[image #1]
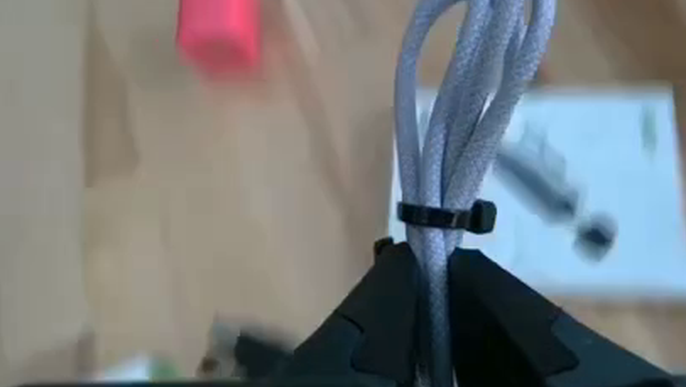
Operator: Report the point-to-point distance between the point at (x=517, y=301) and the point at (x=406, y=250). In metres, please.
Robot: 0.027m
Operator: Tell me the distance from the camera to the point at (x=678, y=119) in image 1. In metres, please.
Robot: 0.219m
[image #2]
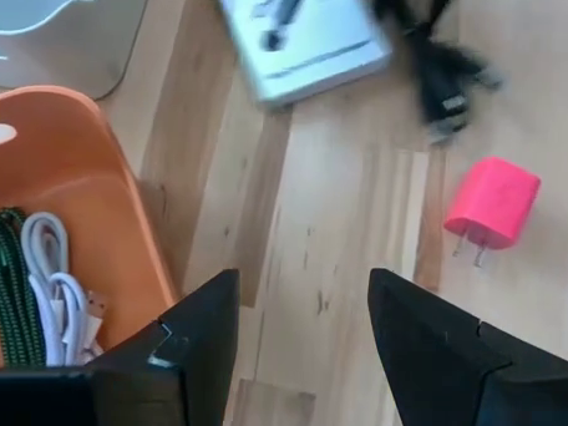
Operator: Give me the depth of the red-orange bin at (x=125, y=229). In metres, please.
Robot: 0.242m
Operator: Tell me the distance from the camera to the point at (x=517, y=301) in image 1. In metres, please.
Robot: 0.077m
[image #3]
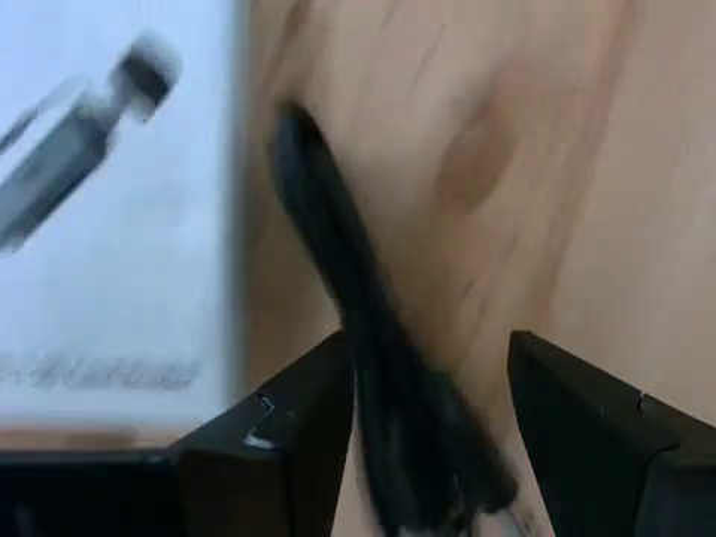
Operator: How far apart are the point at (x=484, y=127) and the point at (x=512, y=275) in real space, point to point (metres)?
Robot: 0.041m
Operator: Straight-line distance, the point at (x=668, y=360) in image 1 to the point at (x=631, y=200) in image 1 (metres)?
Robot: 0.060m
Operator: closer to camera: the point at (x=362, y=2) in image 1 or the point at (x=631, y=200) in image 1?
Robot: the point at (x=631, y=200) in image 1
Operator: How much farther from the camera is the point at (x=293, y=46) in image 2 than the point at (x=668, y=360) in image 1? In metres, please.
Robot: 0.060m
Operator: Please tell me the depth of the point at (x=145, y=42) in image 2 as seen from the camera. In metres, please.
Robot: 0.272m
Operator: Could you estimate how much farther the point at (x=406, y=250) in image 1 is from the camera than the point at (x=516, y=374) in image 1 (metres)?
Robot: 0.035m
